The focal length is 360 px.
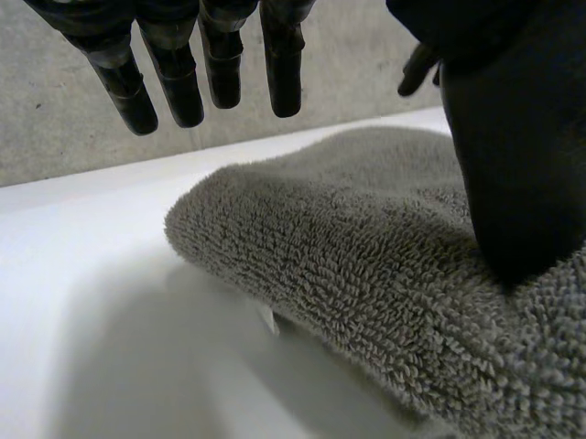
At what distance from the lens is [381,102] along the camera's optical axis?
30.98 inches

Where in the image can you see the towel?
[366, 274]

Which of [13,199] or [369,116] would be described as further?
[369,116]

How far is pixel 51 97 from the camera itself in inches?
19.43

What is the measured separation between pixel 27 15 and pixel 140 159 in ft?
0.73

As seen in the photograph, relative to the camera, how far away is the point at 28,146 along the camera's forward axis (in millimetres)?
498

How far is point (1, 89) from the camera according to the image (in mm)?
465

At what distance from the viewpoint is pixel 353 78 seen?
73.2cm

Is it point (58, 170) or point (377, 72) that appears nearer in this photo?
point (58, 170)

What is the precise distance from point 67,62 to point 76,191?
0.19 meters

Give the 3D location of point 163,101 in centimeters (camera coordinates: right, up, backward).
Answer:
(-20.5, 19.0, -56.4)

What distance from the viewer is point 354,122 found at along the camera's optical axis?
766 millimetres

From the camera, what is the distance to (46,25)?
46.8 centimetres

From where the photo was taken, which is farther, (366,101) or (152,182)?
(366,101)

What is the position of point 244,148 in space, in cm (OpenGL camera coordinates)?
(-8.5, 12.6, -61.4)

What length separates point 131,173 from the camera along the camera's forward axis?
51.9 cm

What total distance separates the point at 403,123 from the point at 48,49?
1.961 feet

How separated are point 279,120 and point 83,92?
0.32m
